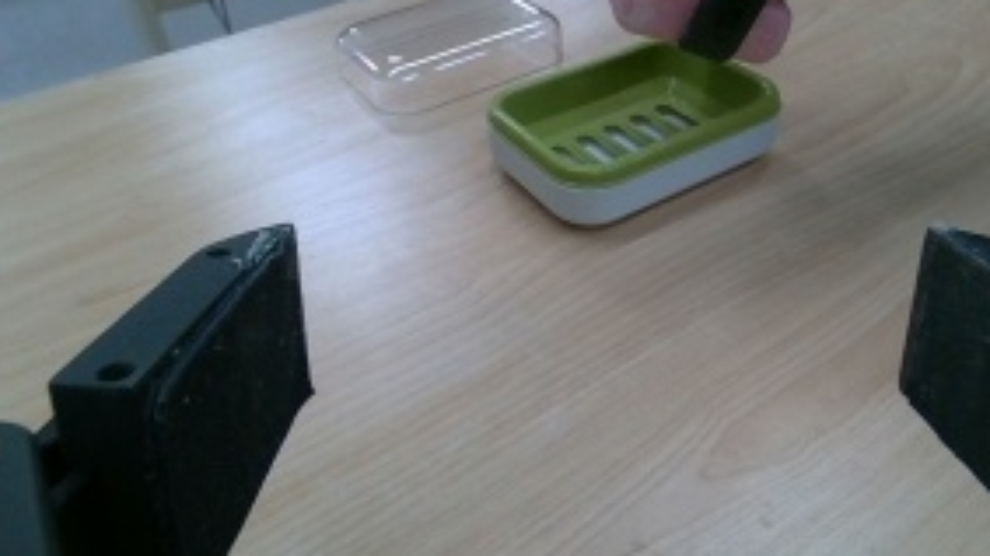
The object referred to as the green soap dish is roughly 13.4 cm long.
